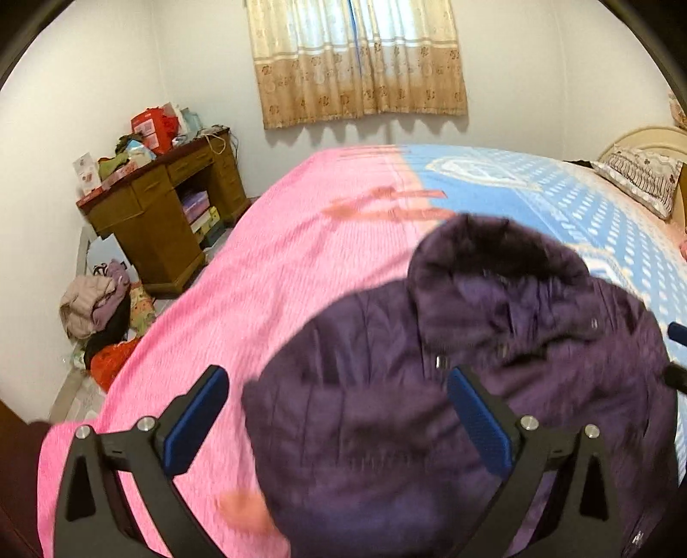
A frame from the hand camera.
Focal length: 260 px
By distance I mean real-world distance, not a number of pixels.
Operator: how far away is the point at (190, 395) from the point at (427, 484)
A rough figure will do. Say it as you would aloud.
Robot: Fifteen centimetres
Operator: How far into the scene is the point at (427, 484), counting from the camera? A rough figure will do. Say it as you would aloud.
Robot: Thirteen centimetres
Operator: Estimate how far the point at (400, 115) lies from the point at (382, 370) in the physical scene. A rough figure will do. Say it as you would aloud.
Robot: One hundred eighty-four centimetres
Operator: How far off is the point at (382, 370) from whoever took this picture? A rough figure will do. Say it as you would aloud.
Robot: Nineteen centimetres
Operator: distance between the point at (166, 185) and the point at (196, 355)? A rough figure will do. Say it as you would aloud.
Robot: One hundred twenty-seven centimetres
